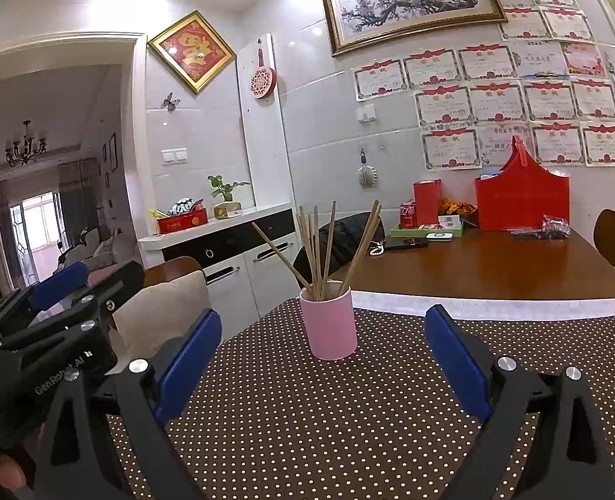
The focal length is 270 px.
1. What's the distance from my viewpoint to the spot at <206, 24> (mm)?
1323 mm from the camera.
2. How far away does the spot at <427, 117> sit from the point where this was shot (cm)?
The camera is 107.3 cm from the spot at <427, 117>.
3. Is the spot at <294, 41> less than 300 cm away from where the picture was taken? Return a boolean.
true
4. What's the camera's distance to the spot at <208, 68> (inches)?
I'd say 56.4 in.
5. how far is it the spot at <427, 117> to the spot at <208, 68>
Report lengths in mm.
Roughly 1427 mm.
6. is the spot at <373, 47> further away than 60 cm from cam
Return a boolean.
true
